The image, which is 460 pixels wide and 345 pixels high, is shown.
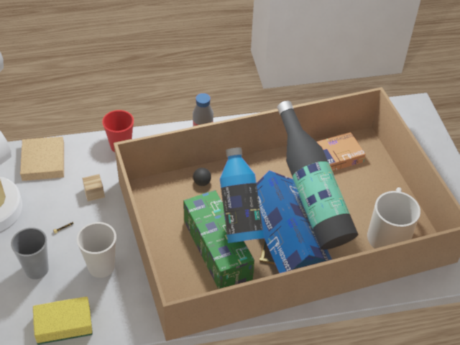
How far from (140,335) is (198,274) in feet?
0.55

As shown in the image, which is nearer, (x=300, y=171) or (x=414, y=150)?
(x=300, y=171)

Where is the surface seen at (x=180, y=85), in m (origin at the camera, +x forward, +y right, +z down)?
(3.201, -0.210, -0.364)

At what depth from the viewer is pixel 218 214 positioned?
1.49 meters

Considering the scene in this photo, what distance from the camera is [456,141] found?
3029 mm

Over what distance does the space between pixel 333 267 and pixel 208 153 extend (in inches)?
16.39

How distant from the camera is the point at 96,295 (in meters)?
1.45

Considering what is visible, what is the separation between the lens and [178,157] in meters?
1.63

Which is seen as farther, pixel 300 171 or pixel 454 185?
pixel 454 185

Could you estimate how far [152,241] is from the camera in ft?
5.03

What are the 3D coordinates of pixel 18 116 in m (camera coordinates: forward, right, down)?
(3.054, -0.848, -0.223)

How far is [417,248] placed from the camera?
1.43 m

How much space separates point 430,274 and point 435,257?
0.04 metres

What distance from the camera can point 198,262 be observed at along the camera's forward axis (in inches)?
59.12

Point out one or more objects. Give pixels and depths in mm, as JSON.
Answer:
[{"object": "box", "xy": [287, 224], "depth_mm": 1454}]

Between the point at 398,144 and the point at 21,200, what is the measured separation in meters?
0.81

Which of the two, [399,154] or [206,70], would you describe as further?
[206,70]

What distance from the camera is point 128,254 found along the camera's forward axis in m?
1.51
